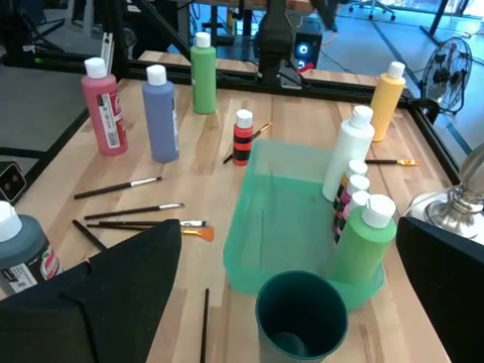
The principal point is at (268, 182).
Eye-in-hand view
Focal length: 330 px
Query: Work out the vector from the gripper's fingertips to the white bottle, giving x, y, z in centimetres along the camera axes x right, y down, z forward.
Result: (11.2, -7.0, 35.2)
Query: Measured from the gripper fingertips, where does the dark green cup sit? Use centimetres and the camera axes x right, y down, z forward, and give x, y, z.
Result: (2.6, 11.9, 23.4)
